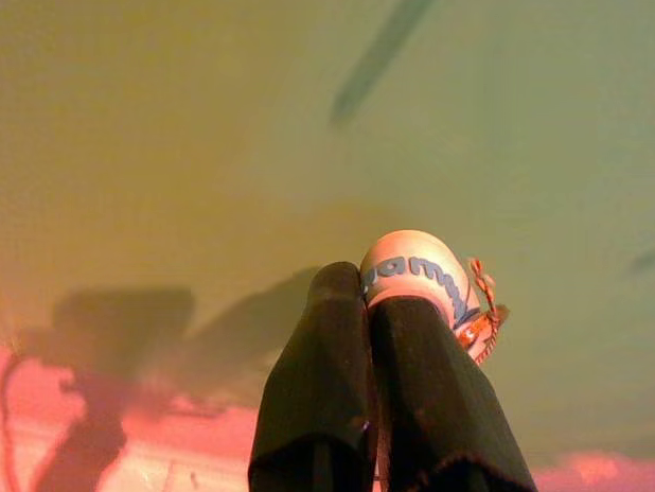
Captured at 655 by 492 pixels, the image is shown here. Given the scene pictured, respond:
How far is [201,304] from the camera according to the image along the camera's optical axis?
0.520 ft

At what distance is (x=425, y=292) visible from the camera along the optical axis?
86 mm

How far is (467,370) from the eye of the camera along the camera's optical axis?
0.217 ft

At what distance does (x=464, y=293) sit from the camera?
0.10 meters

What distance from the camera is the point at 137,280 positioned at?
15.0cm

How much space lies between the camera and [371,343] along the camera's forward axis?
7.5 centimetres

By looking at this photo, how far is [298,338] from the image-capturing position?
72 millimetres

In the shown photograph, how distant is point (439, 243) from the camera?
0.337ft

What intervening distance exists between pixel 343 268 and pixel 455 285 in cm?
2.6

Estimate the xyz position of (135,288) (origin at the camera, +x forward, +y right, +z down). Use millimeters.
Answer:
(154, -69, 15)

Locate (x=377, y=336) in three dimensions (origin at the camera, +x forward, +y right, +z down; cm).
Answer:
(7.4, 0.9, 1.6)

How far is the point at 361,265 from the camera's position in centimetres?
10.3

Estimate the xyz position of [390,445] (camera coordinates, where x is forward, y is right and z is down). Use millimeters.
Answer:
(62, 9, 29)
